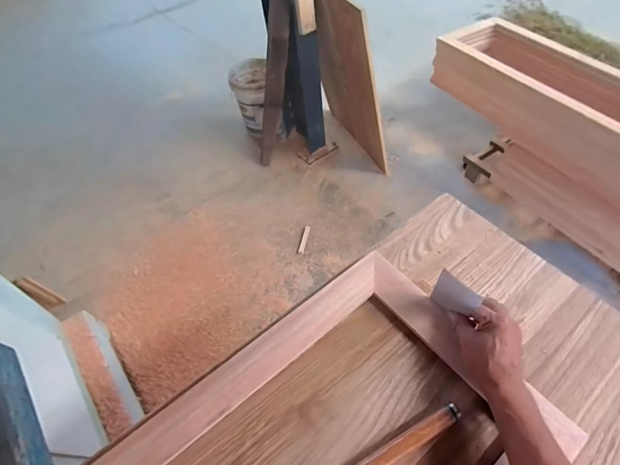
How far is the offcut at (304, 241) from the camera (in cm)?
175.2
